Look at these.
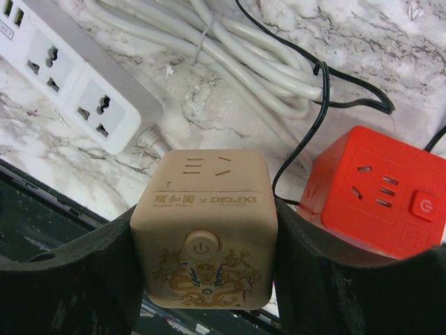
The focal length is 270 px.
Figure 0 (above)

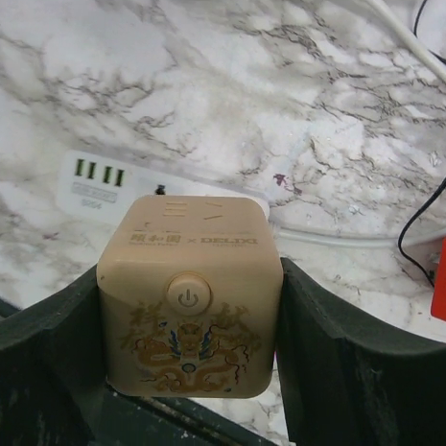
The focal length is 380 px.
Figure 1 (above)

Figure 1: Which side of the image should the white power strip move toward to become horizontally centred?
right
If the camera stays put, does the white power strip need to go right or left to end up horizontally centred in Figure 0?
right
